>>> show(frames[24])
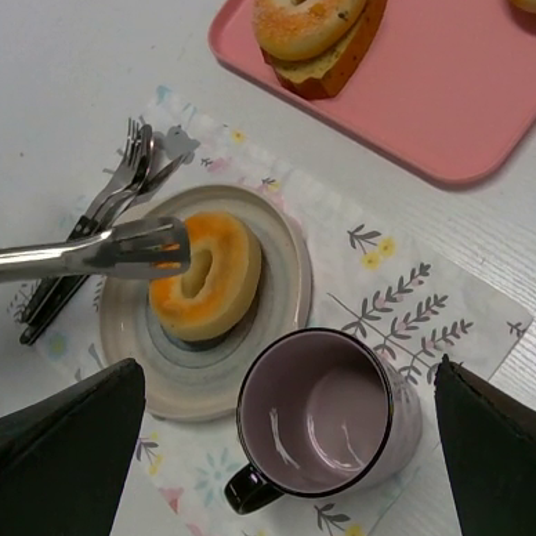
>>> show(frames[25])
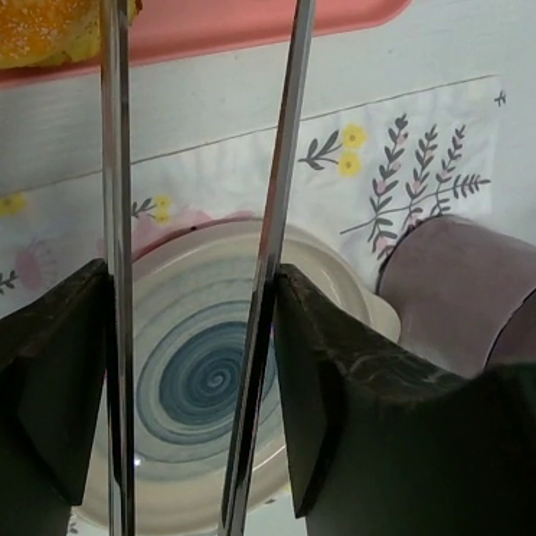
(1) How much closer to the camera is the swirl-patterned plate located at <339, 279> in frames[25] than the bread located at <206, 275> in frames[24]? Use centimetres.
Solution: 7.7 cm.
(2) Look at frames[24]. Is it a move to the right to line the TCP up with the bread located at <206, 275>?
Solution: No.
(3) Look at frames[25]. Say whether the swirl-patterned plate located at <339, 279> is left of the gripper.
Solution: No.
